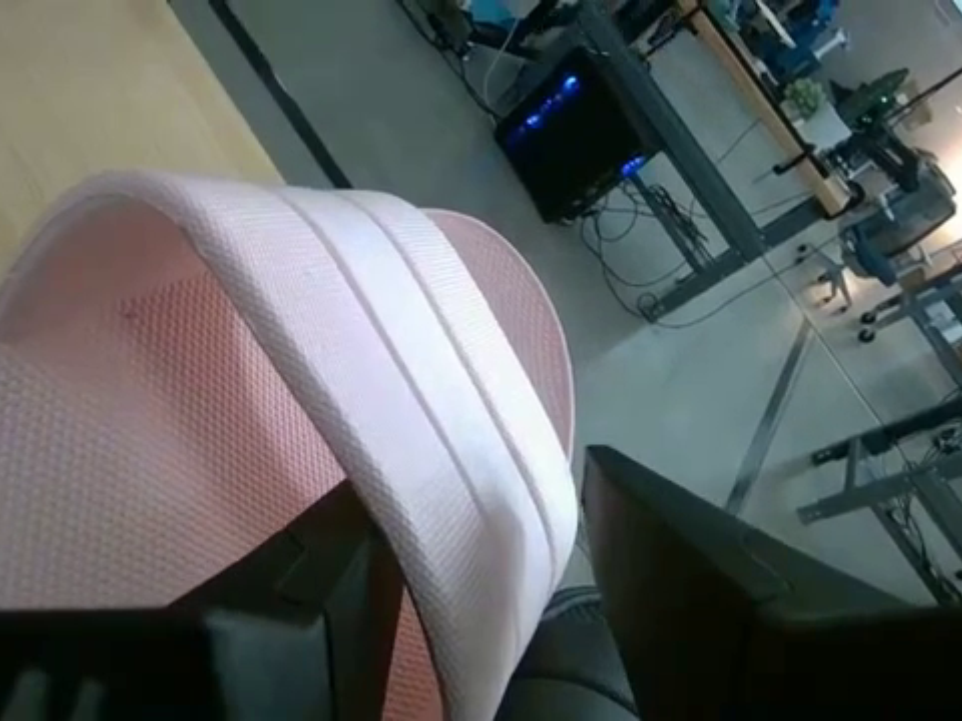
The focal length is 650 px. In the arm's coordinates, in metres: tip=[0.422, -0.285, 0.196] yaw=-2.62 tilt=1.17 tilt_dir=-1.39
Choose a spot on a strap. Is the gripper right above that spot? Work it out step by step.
Strap: pixel (431, 429)
Spot straight below the gripper: (506, 472)
Gap right in the picture ≈ -0.021 m
Gap up in the picture ≈ -0.005 m, after correcting for the viewing angle (in raw pixels, the point is above the landing spot)
Picture right, in the arm's axes = (cos(yaw), sin(yaw)) = (cos(-2.62), sin(-2.62)) = (-0.867, -0.498)
Picture up, in the arm's axes = (-sin(yaw), cos(yaw)) = (0.498, -0.867)
Move = gap right · picture right + gap up · picture up = -0.021 · (-0.867, -0.498) + (-0.005) · (0.498, -0.867) = (0.016, 0.015) m
Target = tip + move = (0.422, -0.285) + (0.016, 0.015) = (0.438, -0.270) m
Distance to move = √(0.016² + 0.015²) = 0.022 m
Lined up (within 0.02 m)? 0.022 ≥ 0.02, so no
